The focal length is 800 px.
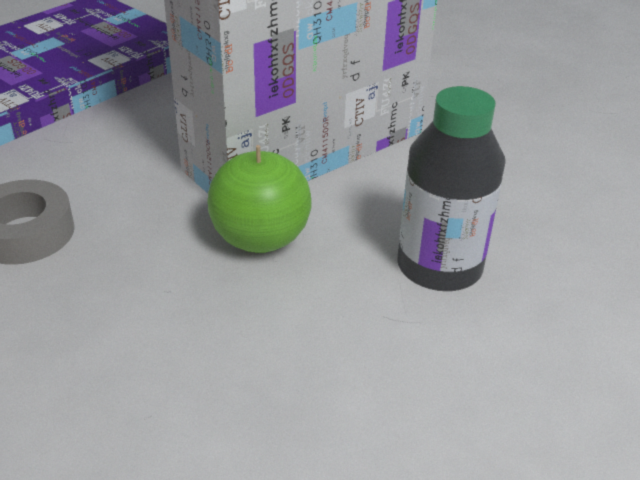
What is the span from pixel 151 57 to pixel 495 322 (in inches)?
13.82

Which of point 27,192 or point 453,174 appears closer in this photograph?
point 453,174

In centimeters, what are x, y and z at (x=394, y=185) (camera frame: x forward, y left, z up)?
(53.3, -4.9, 3.6)

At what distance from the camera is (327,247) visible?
0.481 meters

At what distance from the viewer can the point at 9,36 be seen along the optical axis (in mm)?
642

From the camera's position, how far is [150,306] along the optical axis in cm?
43.8

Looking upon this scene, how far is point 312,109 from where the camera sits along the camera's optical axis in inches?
19.71

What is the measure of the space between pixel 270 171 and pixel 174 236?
0.081 m

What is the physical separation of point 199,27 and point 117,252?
0.455 feet

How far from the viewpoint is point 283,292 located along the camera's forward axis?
0.449 m

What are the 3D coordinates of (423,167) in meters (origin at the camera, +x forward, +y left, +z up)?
(0.413, -0.053, 0.037)

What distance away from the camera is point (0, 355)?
408 mm

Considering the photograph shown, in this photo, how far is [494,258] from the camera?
477 mm

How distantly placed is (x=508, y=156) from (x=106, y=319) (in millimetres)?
299

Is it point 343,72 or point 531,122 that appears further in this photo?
point 531,122

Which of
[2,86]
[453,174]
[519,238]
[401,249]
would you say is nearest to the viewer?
[453,174]

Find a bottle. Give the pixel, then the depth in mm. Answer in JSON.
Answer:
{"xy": [451, 193], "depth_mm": 411}

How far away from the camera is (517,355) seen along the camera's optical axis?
41.6cm
